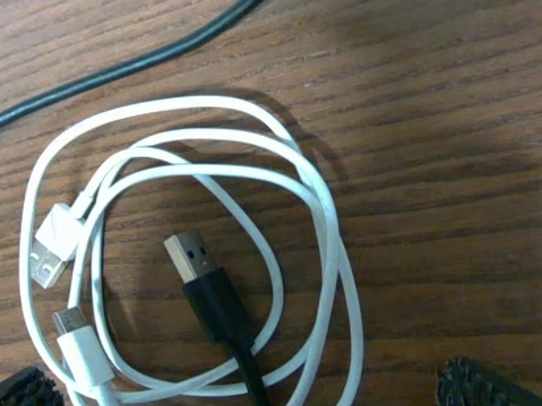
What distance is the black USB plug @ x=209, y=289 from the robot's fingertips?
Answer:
3 cm
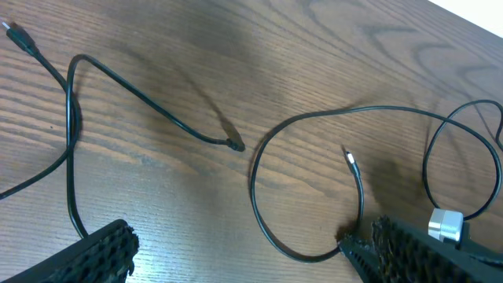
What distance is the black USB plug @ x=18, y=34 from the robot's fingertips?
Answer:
28 cm
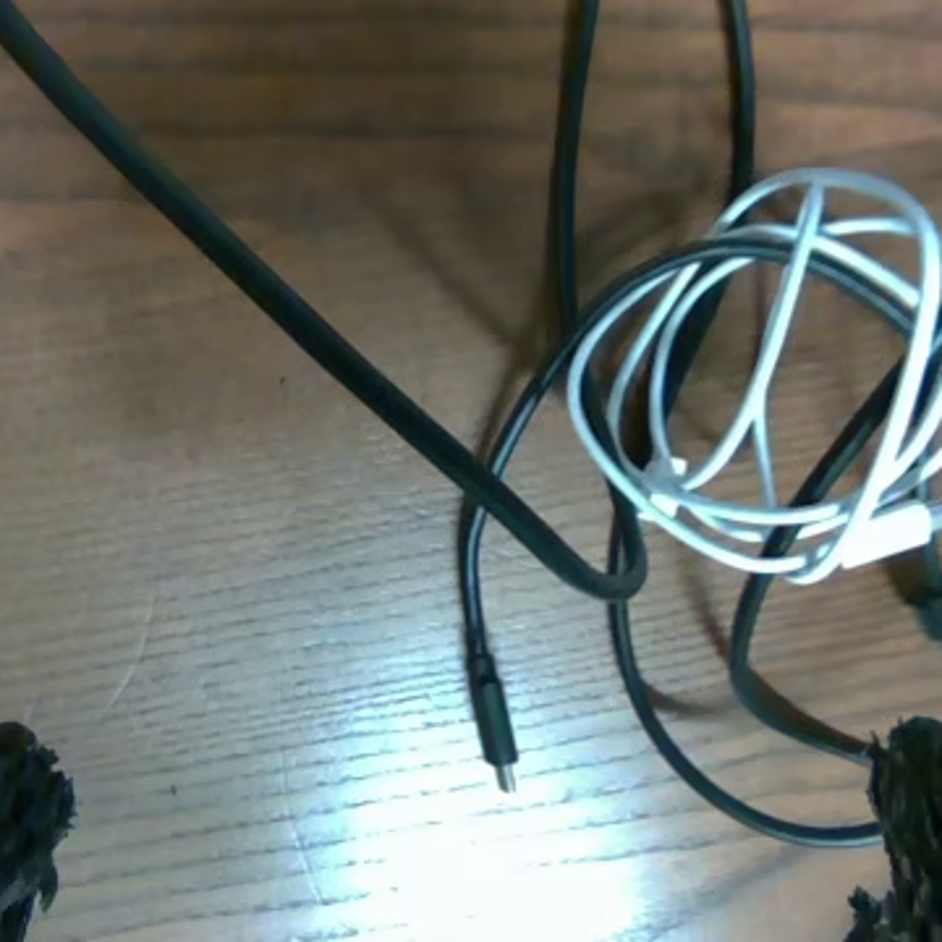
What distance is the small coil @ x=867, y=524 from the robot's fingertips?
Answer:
11 cm
